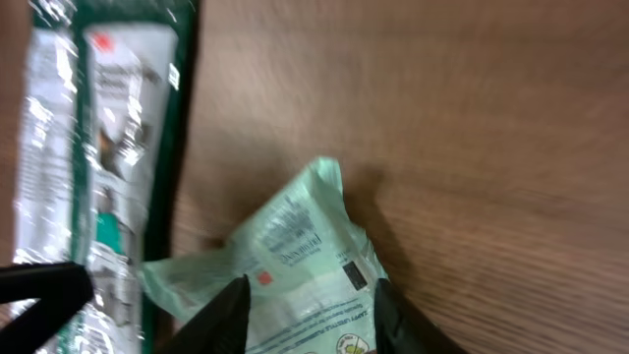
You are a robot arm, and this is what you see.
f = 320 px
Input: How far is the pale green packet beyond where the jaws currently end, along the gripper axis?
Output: 1.2 inches ahead.
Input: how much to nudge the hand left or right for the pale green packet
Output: About 0.2 inches left, I think.
